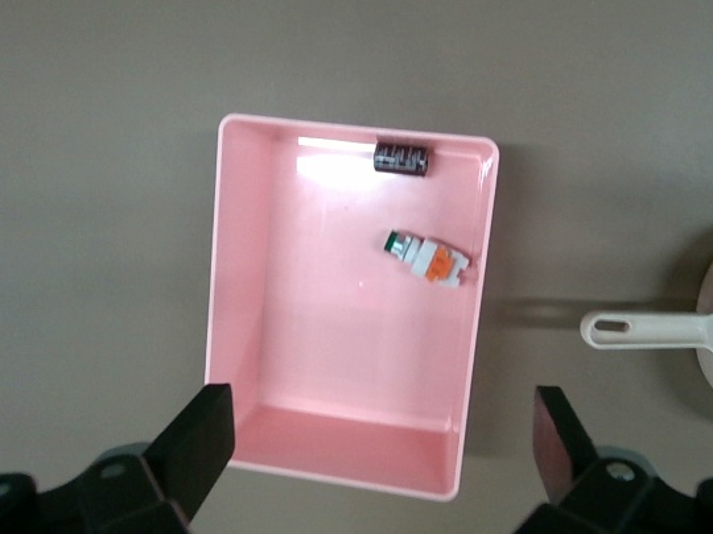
Input: Let me know the depth of the dark cylinder seen at (x=400, y=157). Tell me briefly.
Output: Approximately 19.9 inches.
Input: Report the dark cylinder seen at (x=400, y=157)'s offset above or below the gripper's aim line in the end effector's frame. Tell me briefly.
Output: Roughly 3.8 inches up.
Input: Measure the sideways offset of the bin seen at (x=240, y=296) from the jaws. Tell me briefly.
Output: 6.5 inches to the left, more or less.
Input: Forward gap along the approach axis between gripper tips and the bin seen at (x=240, y=296)? Tell me briefly.
Output: Around 13.5 inches to go.
